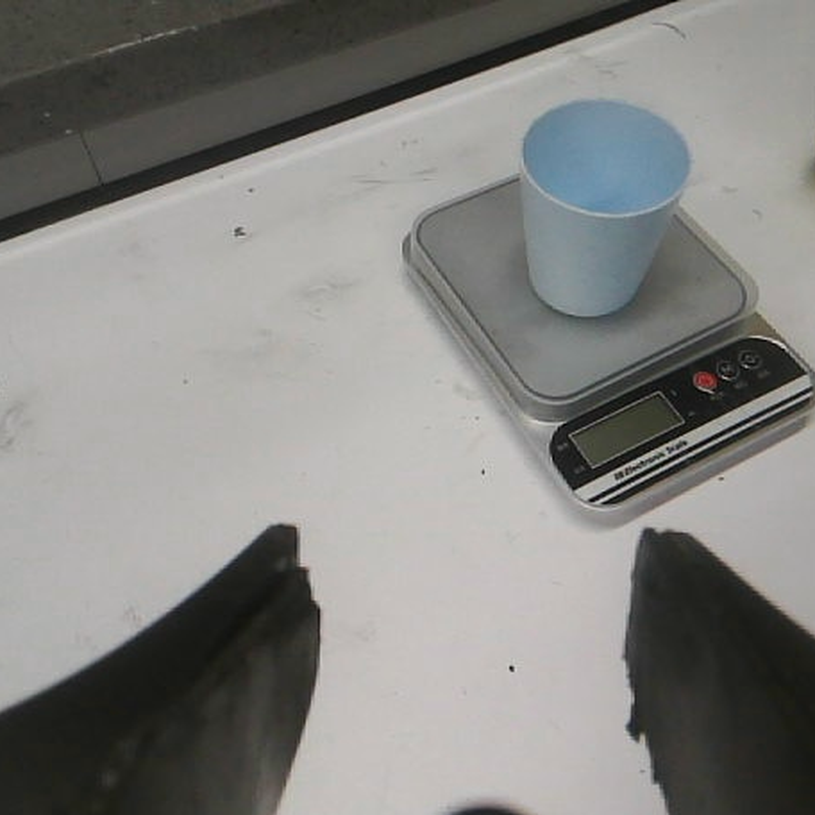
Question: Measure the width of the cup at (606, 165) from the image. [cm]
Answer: Looks like 6.6 cm.

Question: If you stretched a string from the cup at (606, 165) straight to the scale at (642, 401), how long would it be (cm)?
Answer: Straight line: 11.5 cm.

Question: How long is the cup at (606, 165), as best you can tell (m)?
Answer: Best guess, 0.099 m.

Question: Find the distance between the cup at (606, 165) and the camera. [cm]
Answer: The cup at (606, 165) sits about 42.0 cm away.

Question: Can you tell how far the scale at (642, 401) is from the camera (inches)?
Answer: It's 16.9 in away.

